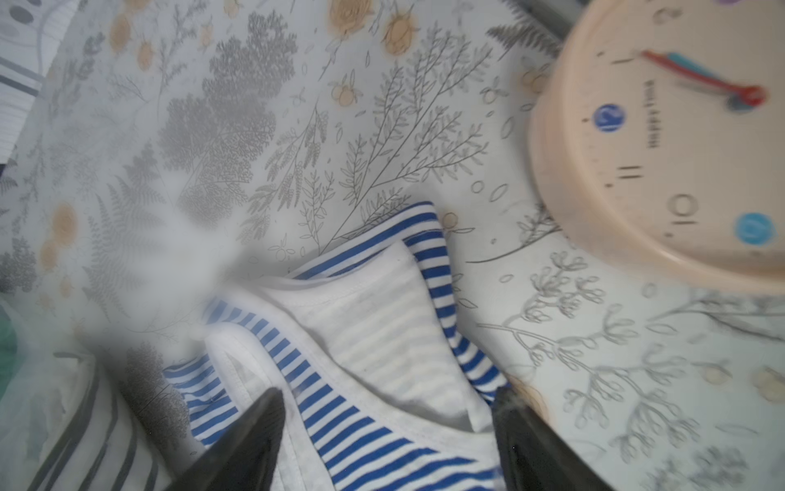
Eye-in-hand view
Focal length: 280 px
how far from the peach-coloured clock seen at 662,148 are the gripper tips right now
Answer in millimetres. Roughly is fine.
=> The gap between the jaw tips and the peach-coloured clock seen at 662,148 is about 131 millimetres.
